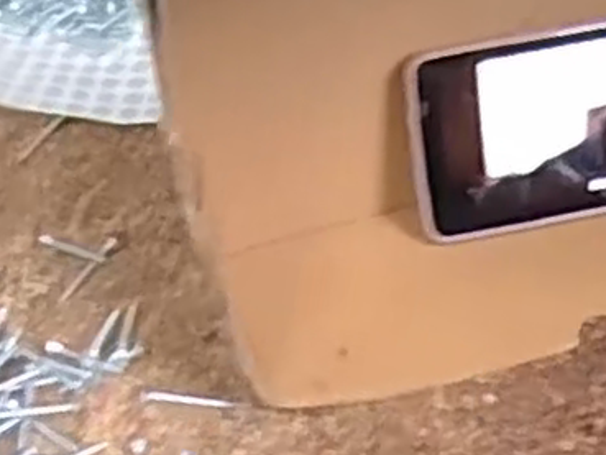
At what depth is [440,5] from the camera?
1.385 feet

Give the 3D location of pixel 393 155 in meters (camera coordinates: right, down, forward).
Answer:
(0.036, -0.029, 0.445)

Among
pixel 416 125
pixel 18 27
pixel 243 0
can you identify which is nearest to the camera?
pixel 243 0

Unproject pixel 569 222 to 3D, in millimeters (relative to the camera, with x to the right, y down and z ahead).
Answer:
(106, -2, 446)

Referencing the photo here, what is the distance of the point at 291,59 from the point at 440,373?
0.420ft

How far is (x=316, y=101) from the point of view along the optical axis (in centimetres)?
42.8

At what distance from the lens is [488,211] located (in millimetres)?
445

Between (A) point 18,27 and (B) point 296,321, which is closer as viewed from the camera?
(B) point 296,321

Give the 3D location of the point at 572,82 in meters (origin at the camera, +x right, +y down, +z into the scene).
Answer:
(0.104, -0.056, 0.431)

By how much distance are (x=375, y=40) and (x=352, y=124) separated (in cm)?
3.6

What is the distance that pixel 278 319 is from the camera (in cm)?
42.3

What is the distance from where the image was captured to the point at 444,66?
420 mm

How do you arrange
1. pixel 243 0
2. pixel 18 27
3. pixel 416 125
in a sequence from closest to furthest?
pixel 243 0 < pixel 416 125 < pixel 18 27

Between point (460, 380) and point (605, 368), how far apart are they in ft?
0.170

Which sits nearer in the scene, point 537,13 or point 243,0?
point 243,0

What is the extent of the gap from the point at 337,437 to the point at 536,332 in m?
0.087

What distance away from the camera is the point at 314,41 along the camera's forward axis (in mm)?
412

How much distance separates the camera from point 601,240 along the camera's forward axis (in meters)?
0.439

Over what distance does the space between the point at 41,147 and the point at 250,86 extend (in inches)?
5.99

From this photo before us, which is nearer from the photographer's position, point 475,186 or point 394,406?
point 394,406

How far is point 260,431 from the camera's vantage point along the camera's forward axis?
0.397m

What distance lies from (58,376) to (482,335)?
15.9 centimetres

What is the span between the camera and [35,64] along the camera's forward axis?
1.813 feet
